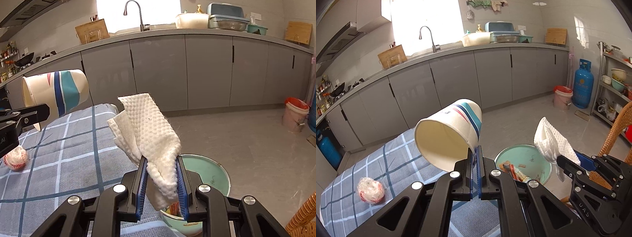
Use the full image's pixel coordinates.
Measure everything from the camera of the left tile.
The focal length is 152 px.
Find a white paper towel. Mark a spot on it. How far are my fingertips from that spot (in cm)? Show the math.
Where the fingertips would meet: pixel (161, 164), depth ≈ 12.9 cm
White paper towel: pixel (151, 133), depth ≈ 12.7 cm
Forward = object depth − fingertip depth = 12.7 − 12.9 = -0.2 cm
Right of the fingertips ≈ -0.8 cm
Down from the fingertips ≈ -2.8 cm
Total distance = √(forward² + right² + down²) = √((-0.2)² + (-0.8)² + (-2.8)²) = 2.9 cm
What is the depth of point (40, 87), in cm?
12.7
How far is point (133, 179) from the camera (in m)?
0.09
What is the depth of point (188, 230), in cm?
32.5
